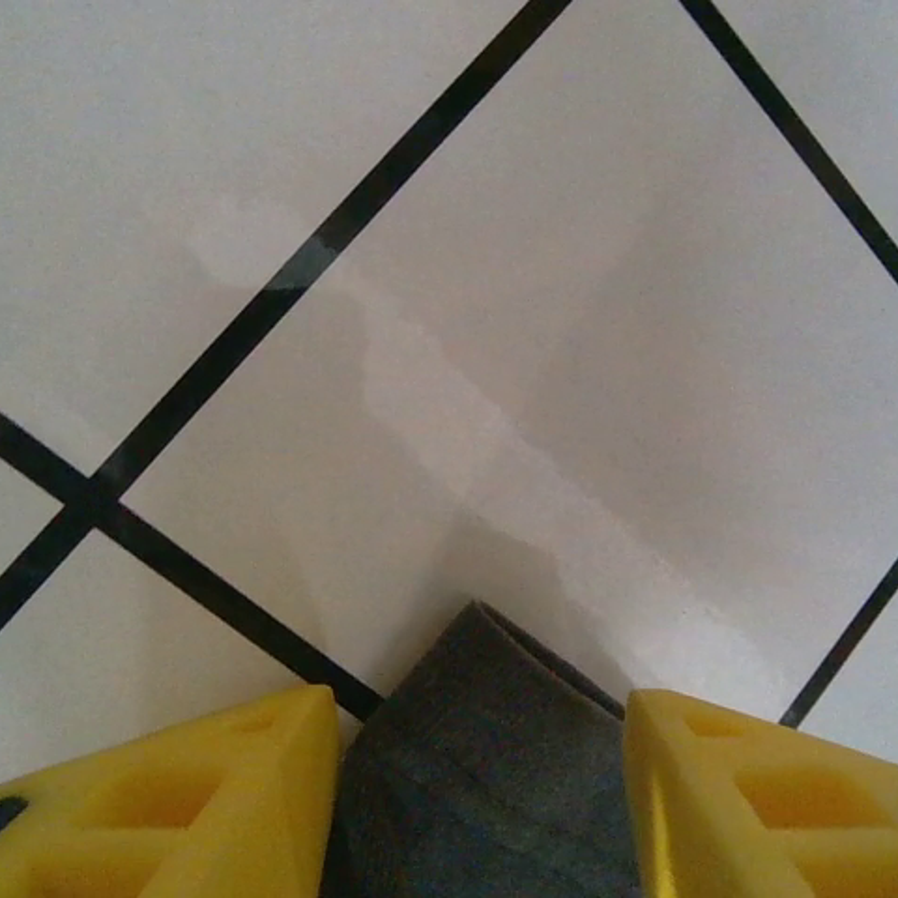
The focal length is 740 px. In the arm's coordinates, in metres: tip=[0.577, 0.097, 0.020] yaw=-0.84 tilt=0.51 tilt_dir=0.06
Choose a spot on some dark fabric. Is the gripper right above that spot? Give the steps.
Dark fabric: at (483, 824)
Spot straight below the gripper: (478, 719)
Offset right in the picture ≈ 0.000 m
Offset up in the picture ≈ -0.015 m
Picture right, in the arm's axes = (cos(yaw), sin(yaw)) = (cos(-0.84), sin(-0.84)) = (0.667, -0.745)
Picture up, in the arm's axes = (-sin(yaw), cos(yaw)) = (0.745, 0.667)
Move = offset right · picture right + offset up · picture up = 0.000 · (0.667, -0.745) + (-0.015) · (0.745, 0.667) = (-0.011, -0.010) m
New position = tip + move = (0.577, 0.097) + (-0.011, -0.010) = (0.566, 0.087) m
Length of the move = √((-0.011)² + (-0.010)²) = 0.015 m
Lined up (within 0.02 m)? 0.015 < 0.02, so yes
